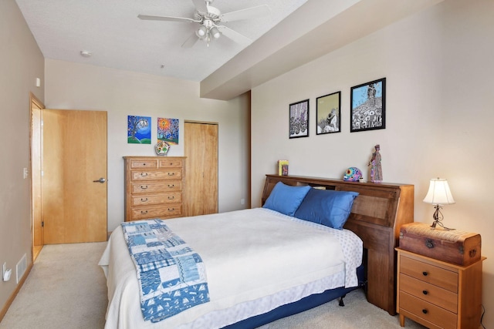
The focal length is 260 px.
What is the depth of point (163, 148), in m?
4.926
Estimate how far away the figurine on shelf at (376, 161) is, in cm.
263.5
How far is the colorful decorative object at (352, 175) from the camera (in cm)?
284.6
